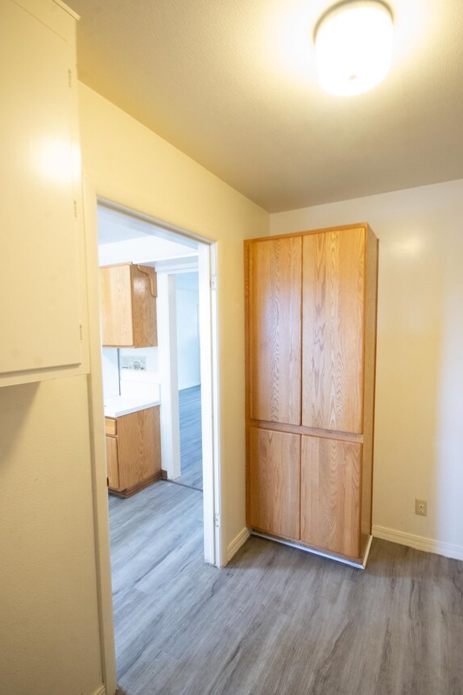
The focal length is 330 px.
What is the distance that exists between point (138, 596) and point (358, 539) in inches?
54.4

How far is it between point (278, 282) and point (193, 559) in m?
1.98

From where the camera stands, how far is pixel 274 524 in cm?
236

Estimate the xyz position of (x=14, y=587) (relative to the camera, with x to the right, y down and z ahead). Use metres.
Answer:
(-0.71, 0.79, 1.11)

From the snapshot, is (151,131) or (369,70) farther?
(151,131)

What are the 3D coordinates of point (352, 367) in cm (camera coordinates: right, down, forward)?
(73, 12, 200)

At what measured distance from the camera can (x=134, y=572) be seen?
2182 mm

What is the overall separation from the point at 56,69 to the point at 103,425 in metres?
1.17

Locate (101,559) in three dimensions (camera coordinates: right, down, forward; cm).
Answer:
(-53, 87, 137)

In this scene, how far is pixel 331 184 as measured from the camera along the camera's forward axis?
7.13 feet

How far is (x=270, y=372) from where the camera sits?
2.29m

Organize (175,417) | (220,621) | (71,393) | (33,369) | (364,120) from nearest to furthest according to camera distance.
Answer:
(33,369) → (71,393) → (364,120) → (220,621) → (175,417)

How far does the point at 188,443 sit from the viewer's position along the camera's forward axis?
456 centimetres

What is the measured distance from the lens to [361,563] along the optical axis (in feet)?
6.95

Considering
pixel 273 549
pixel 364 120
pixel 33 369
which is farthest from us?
pixel 273 549

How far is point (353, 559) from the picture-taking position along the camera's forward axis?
212 cm

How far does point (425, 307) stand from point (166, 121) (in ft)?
6.35

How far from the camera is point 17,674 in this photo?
112cm

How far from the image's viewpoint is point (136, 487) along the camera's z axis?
3.26 metres

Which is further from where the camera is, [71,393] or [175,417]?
[175,417]

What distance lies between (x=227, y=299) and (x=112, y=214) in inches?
34.6

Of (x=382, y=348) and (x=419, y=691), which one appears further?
(x=382, y=348)

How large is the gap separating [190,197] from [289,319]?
954mm
